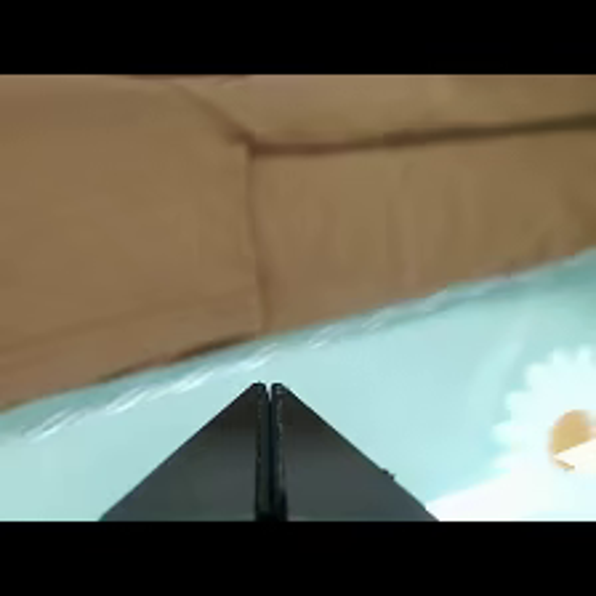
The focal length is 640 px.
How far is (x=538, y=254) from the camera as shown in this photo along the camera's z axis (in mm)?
393

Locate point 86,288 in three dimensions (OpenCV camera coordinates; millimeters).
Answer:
(-90, -9, 300)

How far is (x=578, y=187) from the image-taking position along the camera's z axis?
400 mm

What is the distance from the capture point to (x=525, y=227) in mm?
388

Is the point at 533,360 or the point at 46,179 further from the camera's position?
the point at 533,360

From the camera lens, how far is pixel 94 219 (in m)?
0.300

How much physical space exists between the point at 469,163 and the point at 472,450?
0.171m

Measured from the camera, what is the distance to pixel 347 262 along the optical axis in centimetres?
34.7

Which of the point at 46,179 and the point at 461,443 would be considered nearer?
the point at 46,179

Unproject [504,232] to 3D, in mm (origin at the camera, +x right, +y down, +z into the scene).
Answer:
(136, -45, 383)

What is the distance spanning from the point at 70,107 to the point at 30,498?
181 mm

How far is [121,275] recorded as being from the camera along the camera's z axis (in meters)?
0.306

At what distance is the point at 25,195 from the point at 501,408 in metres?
0.293

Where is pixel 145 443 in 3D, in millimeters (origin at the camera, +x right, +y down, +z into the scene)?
(-65, 66, 314)

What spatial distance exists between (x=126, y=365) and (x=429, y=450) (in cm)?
18.3

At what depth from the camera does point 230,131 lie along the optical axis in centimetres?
32.0

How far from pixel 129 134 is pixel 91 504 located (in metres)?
0.177

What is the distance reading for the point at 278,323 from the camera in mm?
336

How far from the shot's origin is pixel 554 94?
0.387 m

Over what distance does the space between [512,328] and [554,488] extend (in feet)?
0.362
